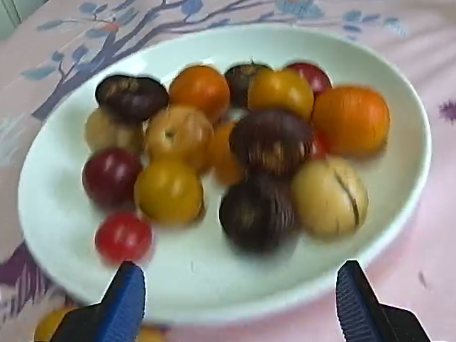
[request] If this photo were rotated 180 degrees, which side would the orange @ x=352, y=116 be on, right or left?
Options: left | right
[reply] left
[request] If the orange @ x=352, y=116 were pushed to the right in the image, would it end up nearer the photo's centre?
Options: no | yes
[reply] no
